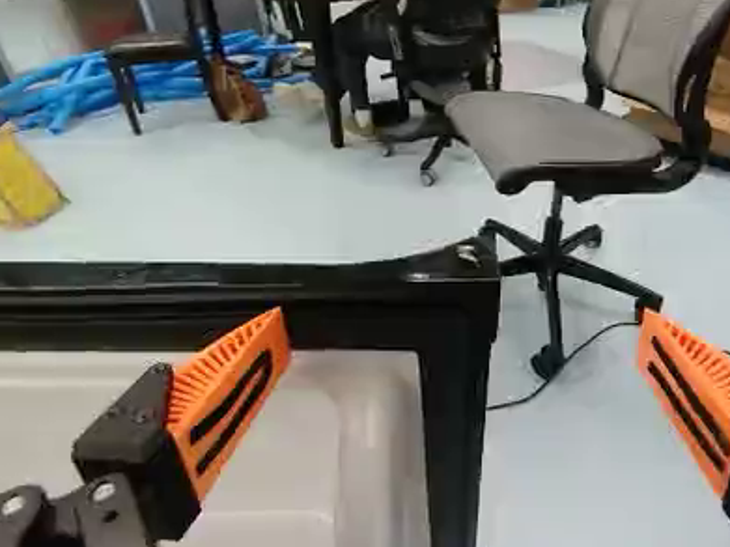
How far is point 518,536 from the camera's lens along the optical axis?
2.728 feet

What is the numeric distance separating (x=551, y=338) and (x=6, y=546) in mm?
1134

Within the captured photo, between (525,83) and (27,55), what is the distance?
3204 mm

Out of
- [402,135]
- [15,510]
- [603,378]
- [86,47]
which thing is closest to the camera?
[15,510]

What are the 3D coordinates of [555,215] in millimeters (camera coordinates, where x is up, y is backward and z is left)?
(157, -1160, -526)

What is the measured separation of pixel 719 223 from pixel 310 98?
2259 millimetres

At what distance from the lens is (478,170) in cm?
202.8

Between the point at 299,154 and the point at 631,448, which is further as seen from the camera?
the point at 299,154

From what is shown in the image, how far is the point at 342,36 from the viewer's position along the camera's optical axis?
2.05m

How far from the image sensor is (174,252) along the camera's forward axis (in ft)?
5.72

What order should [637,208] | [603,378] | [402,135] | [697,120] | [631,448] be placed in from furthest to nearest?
[402,135]
[637,208]
[603,378]
[631,448]
[697,120]

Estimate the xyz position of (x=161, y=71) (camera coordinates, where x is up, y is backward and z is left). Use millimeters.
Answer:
(1315, -3099, 1296)

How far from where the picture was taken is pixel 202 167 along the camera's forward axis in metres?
2.32

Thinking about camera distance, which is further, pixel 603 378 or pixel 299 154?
pixel 299 154

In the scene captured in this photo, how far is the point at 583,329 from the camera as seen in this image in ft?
3.90

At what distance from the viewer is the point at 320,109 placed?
280.1cm

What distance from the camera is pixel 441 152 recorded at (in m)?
2.22

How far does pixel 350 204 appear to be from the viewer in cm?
189.5

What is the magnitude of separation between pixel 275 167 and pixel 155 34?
168.9 centimetres

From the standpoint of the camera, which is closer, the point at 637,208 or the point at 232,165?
the point at 637,208

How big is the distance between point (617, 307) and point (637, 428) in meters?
0.41

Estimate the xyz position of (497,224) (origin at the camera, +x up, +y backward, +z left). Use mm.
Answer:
(164, -1476, -452)

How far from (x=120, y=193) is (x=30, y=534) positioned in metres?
2.32
